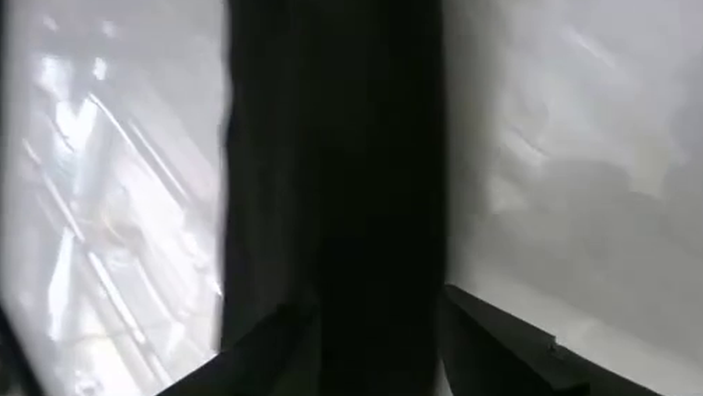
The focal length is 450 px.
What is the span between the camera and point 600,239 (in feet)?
0.416

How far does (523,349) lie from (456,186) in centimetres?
8.6

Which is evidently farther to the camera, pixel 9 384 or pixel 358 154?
pixel 9 384

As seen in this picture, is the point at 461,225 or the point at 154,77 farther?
the point at 154,77

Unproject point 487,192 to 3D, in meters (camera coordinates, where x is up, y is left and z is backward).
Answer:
(0.002, -0.043, -0.145)

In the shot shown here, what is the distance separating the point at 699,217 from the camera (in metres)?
0.112

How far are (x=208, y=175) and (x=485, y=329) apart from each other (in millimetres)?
180

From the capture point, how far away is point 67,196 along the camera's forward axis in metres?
0.319

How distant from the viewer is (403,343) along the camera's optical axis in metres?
0.164

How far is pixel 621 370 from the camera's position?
0.128 meters

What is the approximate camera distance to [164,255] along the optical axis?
0.871 feet

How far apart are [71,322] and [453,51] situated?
0.367m

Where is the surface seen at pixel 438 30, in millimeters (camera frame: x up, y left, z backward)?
(53, -27, -146)

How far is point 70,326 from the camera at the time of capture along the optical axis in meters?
0.359

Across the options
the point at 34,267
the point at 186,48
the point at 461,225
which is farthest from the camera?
the point at 34,267

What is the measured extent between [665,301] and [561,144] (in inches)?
1.98

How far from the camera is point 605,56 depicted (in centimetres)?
11.9

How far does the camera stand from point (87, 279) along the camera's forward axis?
326 millimetres

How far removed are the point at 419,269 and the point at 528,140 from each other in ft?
0.189

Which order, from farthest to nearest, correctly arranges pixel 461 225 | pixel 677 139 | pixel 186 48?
pixel 186 48, pixel 461 225, pixel 677 139

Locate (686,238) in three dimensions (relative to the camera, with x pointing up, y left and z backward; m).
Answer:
(-0.010, -0.085, -0.114)

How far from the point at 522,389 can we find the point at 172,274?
236 millimetres

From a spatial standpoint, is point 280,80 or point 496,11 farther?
point 280,80
